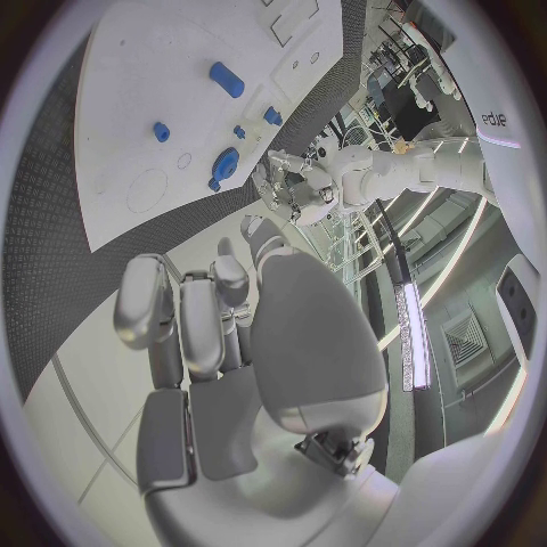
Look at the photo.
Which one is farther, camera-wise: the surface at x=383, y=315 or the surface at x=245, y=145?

surface at x=383, y=315

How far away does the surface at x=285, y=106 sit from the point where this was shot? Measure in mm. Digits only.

242

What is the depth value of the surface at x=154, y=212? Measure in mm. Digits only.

208

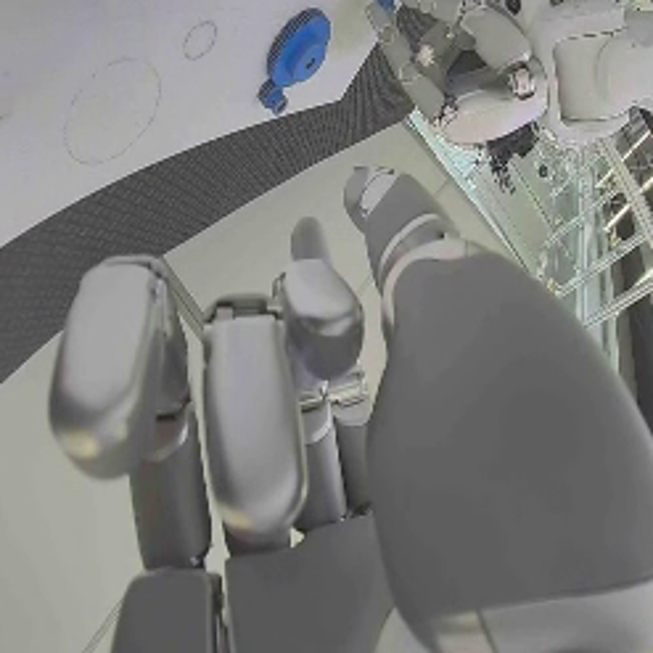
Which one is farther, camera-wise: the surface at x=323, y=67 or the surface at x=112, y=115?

surface at x=323, y=67

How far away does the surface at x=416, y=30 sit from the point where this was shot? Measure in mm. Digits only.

393

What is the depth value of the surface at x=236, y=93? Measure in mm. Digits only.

271

